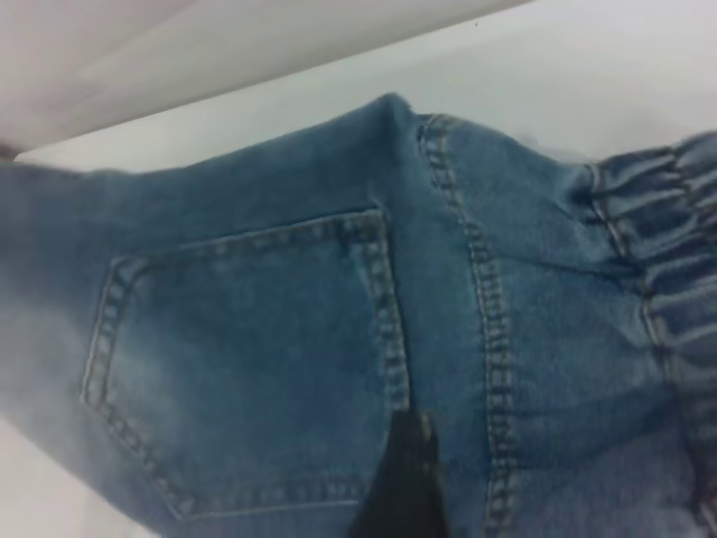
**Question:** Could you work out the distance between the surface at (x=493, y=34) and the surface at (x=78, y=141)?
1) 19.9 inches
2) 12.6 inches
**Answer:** 1)

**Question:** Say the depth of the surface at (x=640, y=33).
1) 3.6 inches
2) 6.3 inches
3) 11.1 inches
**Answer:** 3)

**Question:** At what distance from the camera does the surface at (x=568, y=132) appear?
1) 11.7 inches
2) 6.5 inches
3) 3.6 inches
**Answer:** 1)

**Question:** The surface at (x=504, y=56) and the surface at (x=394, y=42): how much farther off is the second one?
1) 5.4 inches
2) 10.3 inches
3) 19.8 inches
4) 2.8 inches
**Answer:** 4)

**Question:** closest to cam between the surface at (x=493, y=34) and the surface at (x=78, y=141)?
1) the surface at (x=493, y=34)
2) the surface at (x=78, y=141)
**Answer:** 1)

